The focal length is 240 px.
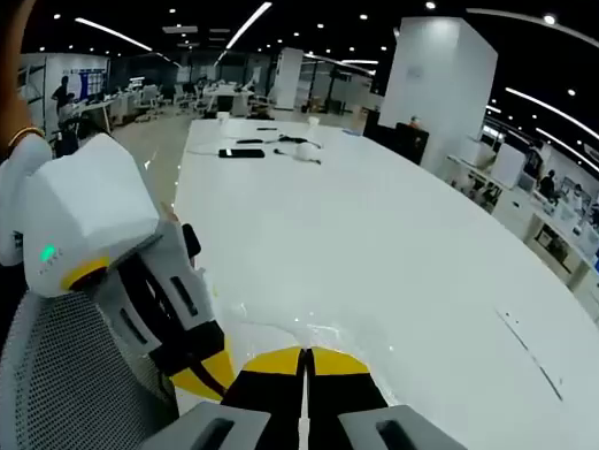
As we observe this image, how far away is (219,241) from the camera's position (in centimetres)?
42.1

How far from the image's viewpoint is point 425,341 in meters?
0.301

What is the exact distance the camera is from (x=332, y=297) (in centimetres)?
35.8

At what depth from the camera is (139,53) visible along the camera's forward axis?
4.060 m

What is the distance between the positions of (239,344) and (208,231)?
9.40 inches

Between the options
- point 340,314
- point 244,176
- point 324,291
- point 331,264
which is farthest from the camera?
point 244,176

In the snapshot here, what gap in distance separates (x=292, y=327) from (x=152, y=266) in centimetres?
22.5

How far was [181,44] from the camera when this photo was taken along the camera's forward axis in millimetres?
4316

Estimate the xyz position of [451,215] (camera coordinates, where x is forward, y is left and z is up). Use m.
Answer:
(0.725, -0.526, 0.033)

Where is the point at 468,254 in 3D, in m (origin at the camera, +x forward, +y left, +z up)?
(0.532, -0.452, -0.079)

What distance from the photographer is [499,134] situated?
11.948ft

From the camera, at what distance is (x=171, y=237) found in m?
0.122

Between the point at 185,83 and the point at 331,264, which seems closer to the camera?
the point at 331,264

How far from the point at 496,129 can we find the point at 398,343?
5809 mm

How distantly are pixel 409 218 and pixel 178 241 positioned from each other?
0.638 meters

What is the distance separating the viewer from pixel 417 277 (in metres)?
0.425

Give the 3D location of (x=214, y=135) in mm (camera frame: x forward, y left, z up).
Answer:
(1017, 393, 414)

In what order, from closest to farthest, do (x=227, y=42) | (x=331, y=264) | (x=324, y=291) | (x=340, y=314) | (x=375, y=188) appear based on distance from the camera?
(x=340, y=314), (x=324, y=291), (x=331, y=264), (x=375, y=188), (x=227, y=42)

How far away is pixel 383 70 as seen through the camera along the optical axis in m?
2.815

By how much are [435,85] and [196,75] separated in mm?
5519

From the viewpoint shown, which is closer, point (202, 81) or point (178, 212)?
point (178, 212)

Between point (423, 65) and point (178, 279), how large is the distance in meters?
3.149

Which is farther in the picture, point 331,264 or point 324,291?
point 331,264
